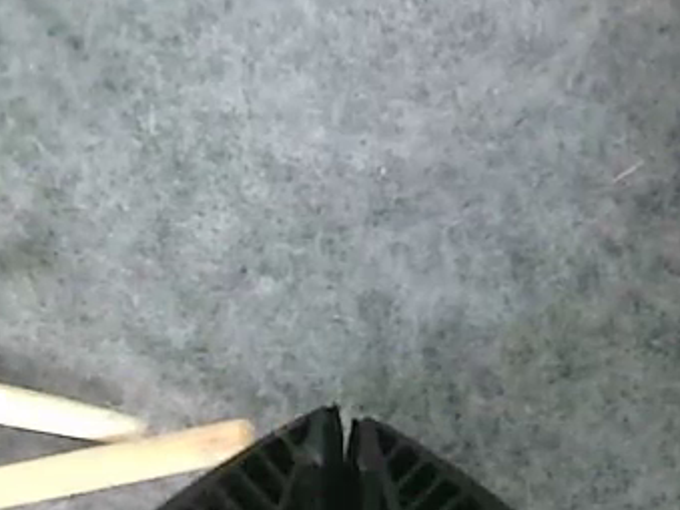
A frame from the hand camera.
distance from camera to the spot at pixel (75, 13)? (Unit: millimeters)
Roughly 148 mm.
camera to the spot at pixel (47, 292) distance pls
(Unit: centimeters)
14.2 cm or so.
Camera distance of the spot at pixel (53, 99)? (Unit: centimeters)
Roughly 14.7 cm from the viewpoint.
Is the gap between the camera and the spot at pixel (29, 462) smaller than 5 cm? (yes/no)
No.
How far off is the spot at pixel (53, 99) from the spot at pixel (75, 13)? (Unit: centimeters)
Somewhere around 1.4 cm.
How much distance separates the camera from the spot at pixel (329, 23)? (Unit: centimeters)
Looks like 14.4 cm.
